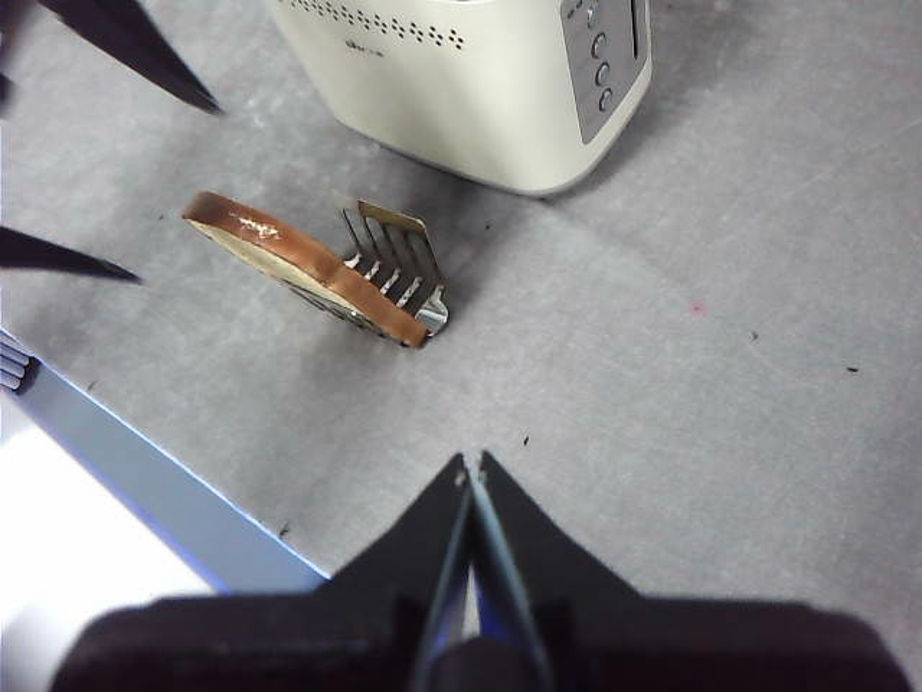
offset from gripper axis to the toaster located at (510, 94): 0.021 m right and 0.070 m up
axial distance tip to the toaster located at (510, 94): 0.287 m
